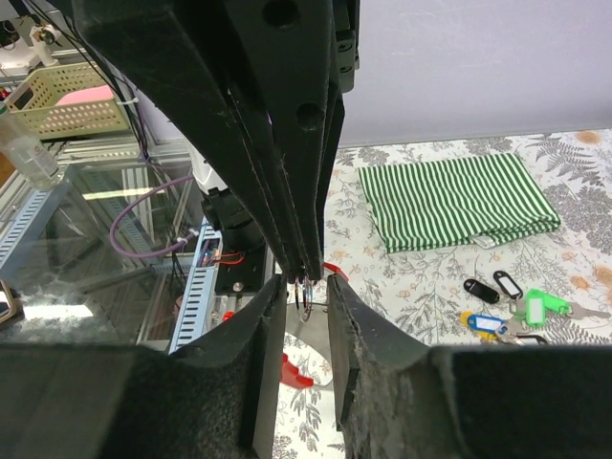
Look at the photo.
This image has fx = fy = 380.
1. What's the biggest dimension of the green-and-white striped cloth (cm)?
27.2 cm.
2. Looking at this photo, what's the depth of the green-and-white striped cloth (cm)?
60.7 cm.
